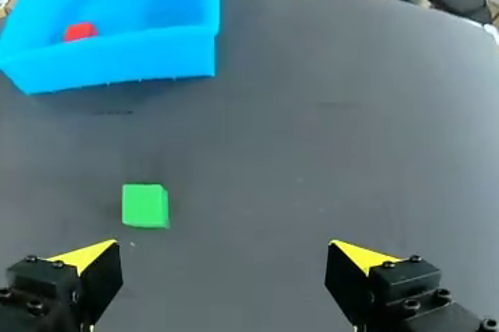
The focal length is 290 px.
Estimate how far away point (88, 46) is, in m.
0.20
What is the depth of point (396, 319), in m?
0.06
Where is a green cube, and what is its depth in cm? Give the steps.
Position in the image: (144, 205)
Opposite edges: (145, 184), (145, 228)
Span in the image = 228 − 184 = 44 px
True span ≈ 3.1 cm
Depth = focal length × true span / span in the image = 290 × 3.1 / 44 = 20.4 cm
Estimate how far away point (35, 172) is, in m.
0.23
